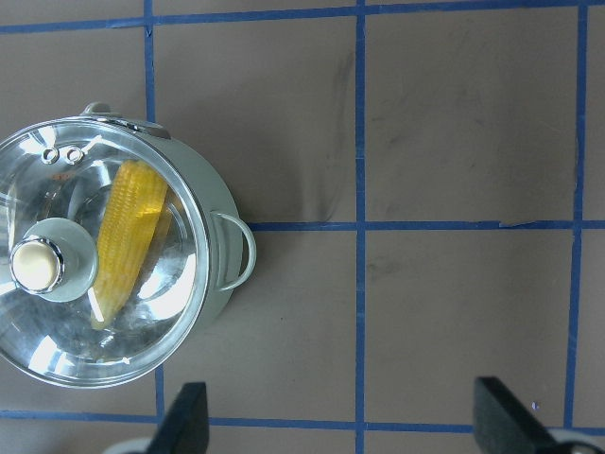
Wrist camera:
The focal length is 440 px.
Input: From the pot at pixel (x=219, y=275), how far is the spot at pixel (x=165, y=51), in metres? Format: JSON
Output: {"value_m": 0.277}
Input: What depth does the camera see the spot at pixel (x=488, y=270) at, in metres? Format: JSON
Output: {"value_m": 0.491}
Input: How much more depth does the spot at pixel (x=165, y=51) have than the pot at pixel (x=219, y=275), in metres? Format: JSON
Output: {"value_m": 0.100}
Input: what is distance between the spot at pixel (x=488, y=270) and the spot at pixel (x=96, y=188)
Report lengths in metres. Format: JSON
Output: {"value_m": 0.434}
